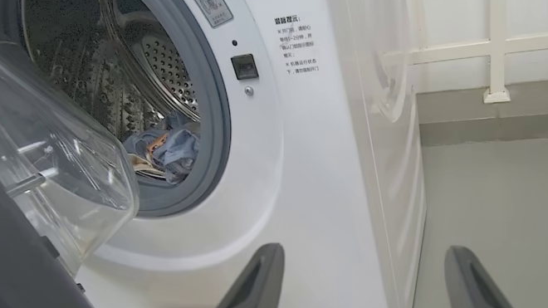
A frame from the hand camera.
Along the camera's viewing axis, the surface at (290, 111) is 36.4 centimetres out.
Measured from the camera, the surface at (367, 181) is 37.7 centimetres away.
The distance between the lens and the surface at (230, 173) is 45.2 centimetres.
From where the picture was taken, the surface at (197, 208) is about 49.7 centimetres away.
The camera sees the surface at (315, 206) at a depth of 40.4 centimetres.
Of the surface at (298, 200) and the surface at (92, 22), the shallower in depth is the surface at (298, 200).
